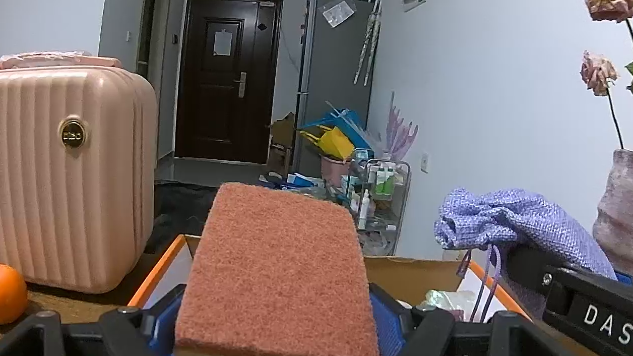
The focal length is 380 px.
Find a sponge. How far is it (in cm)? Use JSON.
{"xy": [275, 313], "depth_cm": 11.9}
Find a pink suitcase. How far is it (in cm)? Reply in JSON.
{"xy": [35, 163], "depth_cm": 30.5}
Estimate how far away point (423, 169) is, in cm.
174.4
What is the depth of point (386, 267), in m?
0.390
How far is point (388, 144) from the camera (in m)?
2.296
